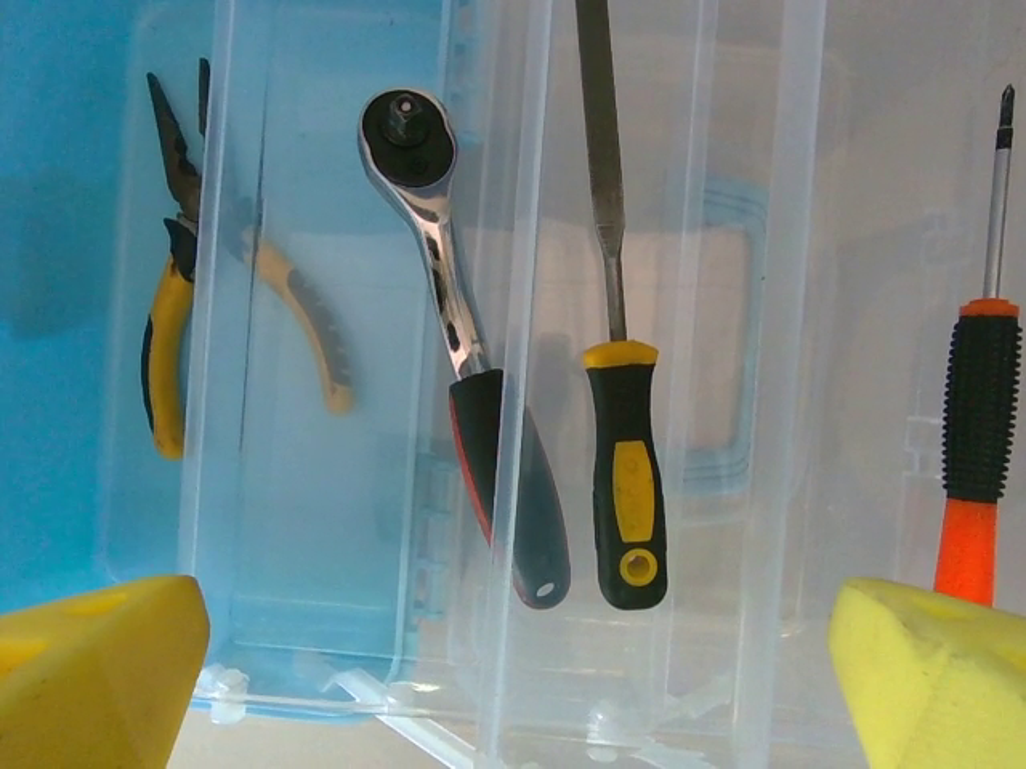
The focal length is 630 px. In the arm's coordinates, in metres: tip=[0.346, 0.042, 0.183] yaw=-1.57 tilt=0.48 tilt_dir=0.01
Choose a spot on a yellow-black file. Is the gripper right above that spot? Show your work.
Yellow-black file: at (619, 401)
Spot straight below the gripper: (518, 512)
Error right in the picture: about 0.023 m
Error up in the picture: about 0.031 m
Picture right, in the arm's axes = (cos(yaw), sin(yaw)) = (cos(-1.57), sin(-1.57)) = (0.001, -1.000)
Picture up, in the arm's axes = (-sin(yaw), cos(yaw)) = (1.000, 0.001)
Move = error right * picture right + error up * picture up = 0.023 * (0.001, -1.000) + 0.031 * (1.000, 0.001) = (0.031, -0.023) m
Target = tip + move = (0.346, 0.042) + (0.031, -0.023) = (0.377, 0.019) m
Length of the move = sqrt(0.031^2 + (-0.023)^2) = 0.039 m
Lined up (within 0.02 m)? 0.039 >= 0.02, so no
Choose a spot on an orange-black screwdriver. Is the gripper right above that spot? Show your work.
Orange-black screwdriver: at (980, 425)
Spot straight below the gripper: (518, 512)
Error right in the picture: about 0.104 m
Error up in the picture: about 0.026 m
Picture right, in the arm's axes = (cos(yaw), sin(yaw)) = (cos(-1.57), sin(-1.57)) = (0.001, -1.000)
Picture up, in the arm's axes = (-sin(yaw), cos(yaw)) = (1.000, 0.001)
Move = error right * picture right + error up * picture up = 0.104 * (0.001, -1.000) + 0.026 * (1.000, 0.001) = (0.026, -0.104) m
Target = tip + move = (0.346, 0.042) + (0.026, -0.104) = (0.372, -0.062) m
Length of the move = sqrt(0.026^2 + (-0.104)^2) = 0.107 m
Lined up (within 0.02 m)? 0.107 >= 0.02, so no
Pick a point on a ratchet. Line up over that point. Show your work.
Ratchet: at (457, 337)
Spot straight below the gripper: (518, 512)
Error right in the picture: about -0.017 m
Error up in the picture: about 0.048 m
Picture right, in the arm's axes = (cos(yaw), sin(yaw)) = (cos(-1.57), sin(-1.57)) = (0.001, -1.000)
Picture up, in the arm's axes = (-sin(yaw), cos(yaw)) = (1.000, 0.001)
Move = error right * picture right + error up * picture up = -0.017 * (0.001, -1.000) + 0.048 * (1.000, 0.001) = (0.048, 0.017) m
Target = tip + move = (0.346, 0.042) + (0.048, 0.017) = (0.394, 0.059) m
Length of the move = sqrt(0.048^2 + 0.017^2) = 0.051 m
Already lined up (within 0.02 m)? 0.051 >= 0.02, so no
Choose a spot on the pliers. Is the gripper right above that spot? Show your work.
Pliers: at (169, 313)
Spot straight below the gripper: (518, 512)
Error right in the picture: about -0.140 m
Error up in the picture: about 0.064 m
Picture right, in the arm's axes = (cos(yaw), sin(yaw)) = (cos(-1.57), sin(-1.57)) = (0.001, -1.000)
Picture up, in the arm's axes = (-sin(yaw), cos(yaw)) = (1.000, 0.001)
Move = error right * picture right + error up * picture up = -0.140 * (0.001, -1.000) + 0.064 * (1.000, 0.001) = (0.064, 0.140) m
Target = tip + move = (0.346, 0.042) + (0.064, 0.140) = (0.410, 0.182) m
Length of the move = sqrt(0.064^2 + 0.140^2) = 0.154 m
Lined up (within 0.02 m)? 0.154 >= 0.02, so no
